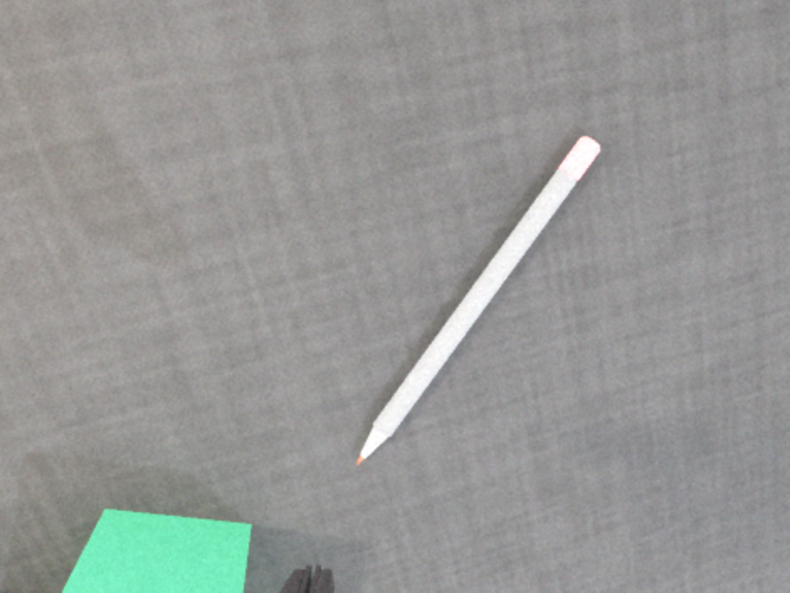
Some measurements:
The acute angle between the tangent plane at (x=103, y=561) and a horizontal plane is 90°.
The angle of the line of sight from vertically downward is 19°.
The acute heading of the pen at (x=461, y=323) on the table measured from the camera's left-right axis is 55°.
